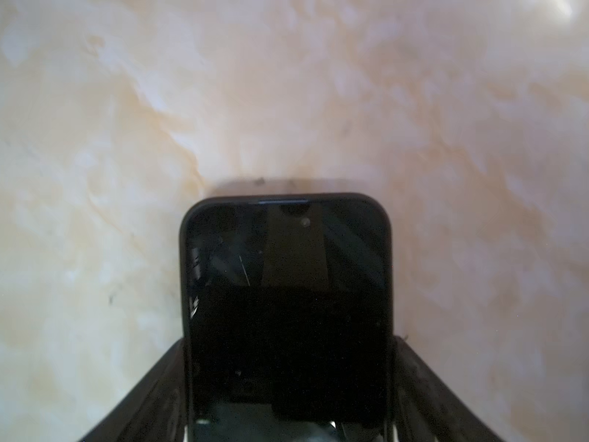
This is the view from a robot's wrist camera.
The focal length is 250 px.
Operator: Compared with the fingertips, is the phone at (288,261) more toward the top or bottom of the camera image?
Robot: top
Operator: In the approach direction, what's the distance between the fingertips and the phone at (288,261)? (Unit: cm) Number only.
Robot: 0.8
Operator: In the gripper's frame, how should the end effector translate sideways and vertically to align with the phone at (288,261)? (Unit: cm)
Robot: right 0.1, up 3.4
